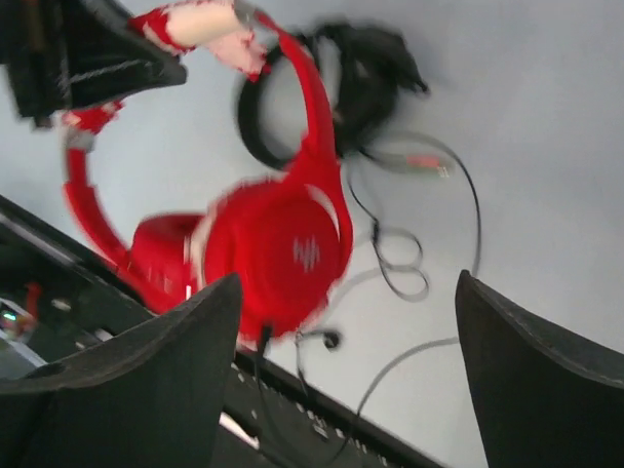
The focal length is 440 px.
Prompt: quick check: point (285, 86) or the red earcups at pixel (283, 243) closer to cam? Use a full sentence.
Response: Point (285, 86) and the red earcups at pixel (283, 243) differ in depth, and the closer of them is the red earcups at pixel (283, 243).

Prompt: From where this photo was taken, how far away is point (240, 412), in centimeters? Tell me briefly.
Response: In camera coordinates, point (240, 412) has a depth of 46.2 cm.

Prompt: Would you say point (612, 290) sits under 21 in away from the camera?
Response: yes

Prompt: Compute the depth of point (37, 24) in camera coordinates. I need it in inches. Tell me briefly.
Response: The distance between the lens and point (37, 24) is 8.4 in.

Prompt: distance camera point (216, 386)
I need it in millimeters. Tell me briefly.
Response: Point (216, 386) lies at roughly 122 mm from the camera.

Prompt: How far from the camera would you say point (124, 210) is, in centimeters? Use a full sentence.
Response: In this image, the depth of point (124, 210) is roughly 55.8 cm.

